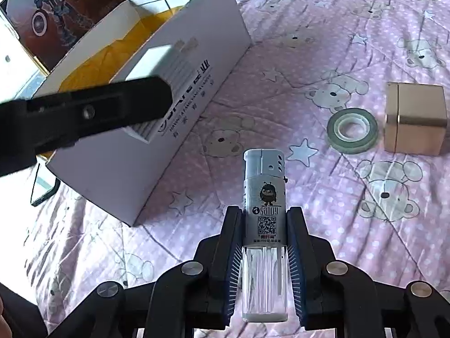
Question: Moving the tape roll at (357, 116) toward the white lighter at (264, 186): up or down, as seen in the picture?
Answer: down

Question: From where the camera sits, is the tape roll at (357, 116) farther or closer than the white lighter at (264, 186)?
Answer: farther

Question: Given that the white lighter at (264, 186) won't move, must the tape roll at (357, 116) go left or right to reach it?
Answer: left

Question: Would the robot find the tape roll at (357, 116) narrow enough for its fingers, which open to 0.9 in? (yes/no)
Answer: no

